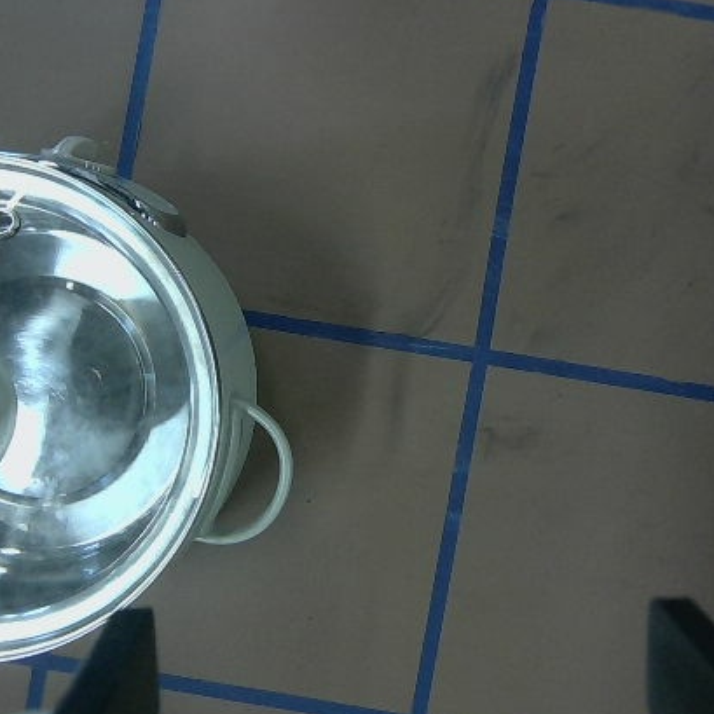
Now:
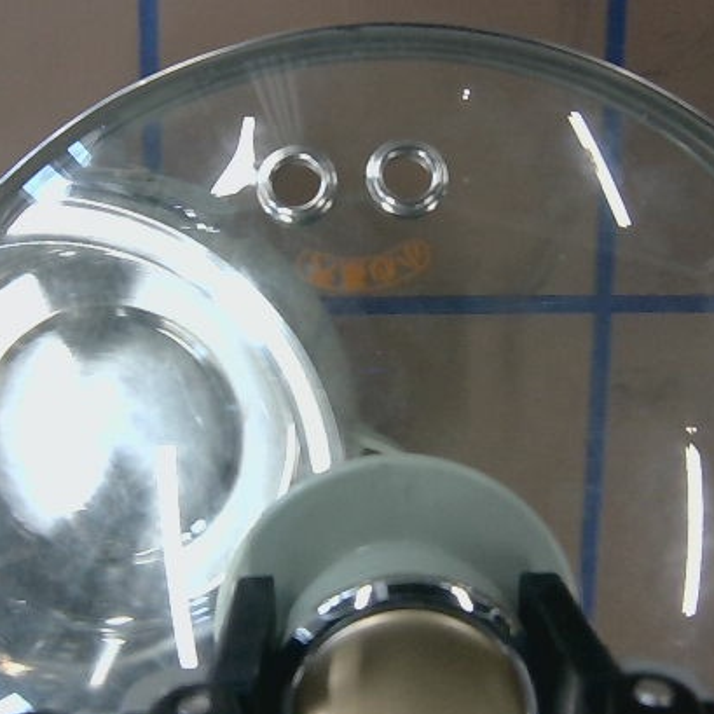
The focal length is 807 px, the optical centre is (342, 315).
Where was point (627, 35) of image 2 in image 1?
[525, 141]
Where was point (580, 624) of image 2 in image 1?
on the gripper
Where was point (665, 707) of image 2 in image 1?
on the gripper
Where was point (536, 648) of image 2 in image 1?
on the gripper
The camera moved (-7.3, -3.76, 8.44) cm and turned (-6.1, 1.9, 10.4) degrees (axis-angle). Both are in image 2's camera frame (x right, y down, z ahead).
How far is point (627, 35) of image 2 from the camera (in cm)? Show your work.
Match in image 1: (525, 141)
Lens distortion: small
Corrected for the turn = (525, 141) rotated by (6.1, -1.9, -10.4) degrees = (459, 22)
Disparity in x = 459 - 627 = -168 px
Pixels from centre = 459 - 342 = 117 px
Depth = (focal length * move right - pixels from centre * move ahead) / disparity = (807 * (-7.3) - 117 * 8.44) / (-168) = (-5891.1 - 987.48) / (-168) = -6878.58 / (-168) = 40.9 cm
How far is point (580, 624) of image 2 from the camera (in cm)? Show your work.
Match in image 1: it moves with the camera, so can't triangulate
Estimated depth: about 13.3 cm
